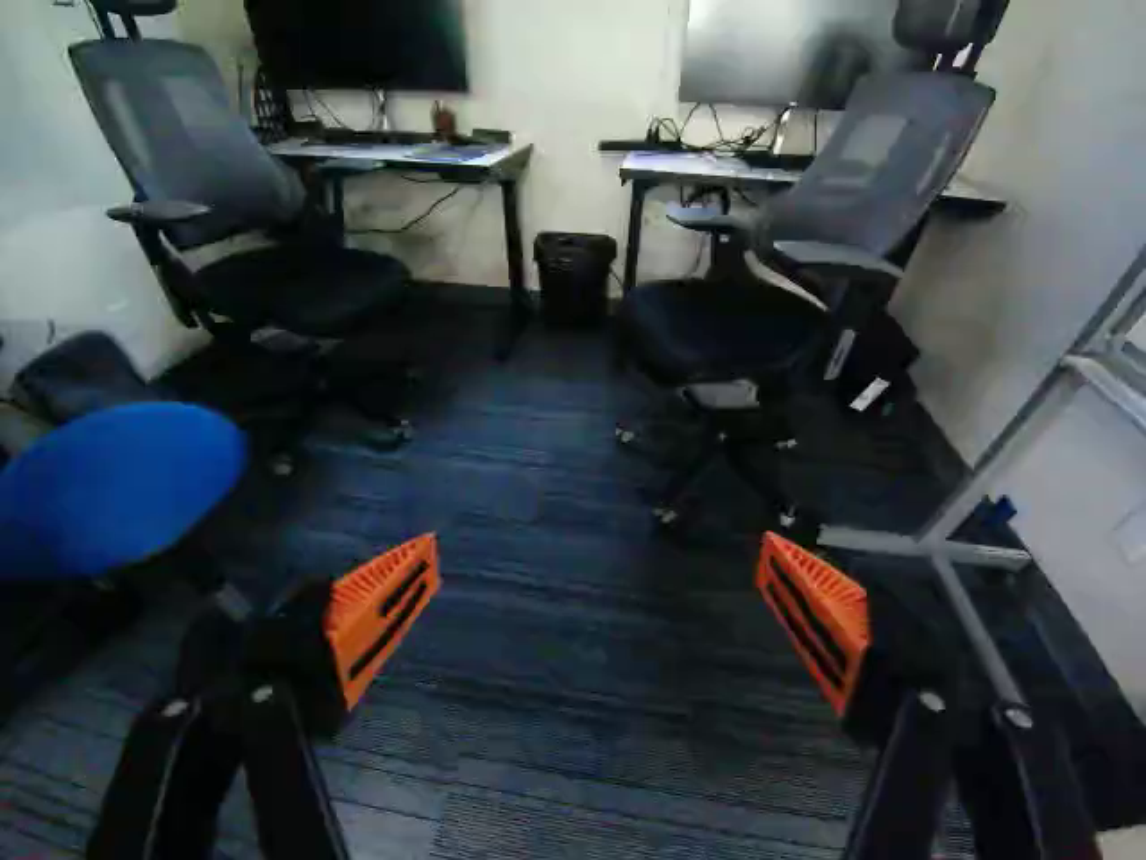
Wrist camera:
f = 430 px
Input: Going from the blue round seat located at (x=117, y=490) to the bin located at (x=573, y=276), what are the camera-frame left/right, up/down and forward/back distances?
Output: right: 22.1 inches, then up: 32.6 inches, then forward: 54.9 inches
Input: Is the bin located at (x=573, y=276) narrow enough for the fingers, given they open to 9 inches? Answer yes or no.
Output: no
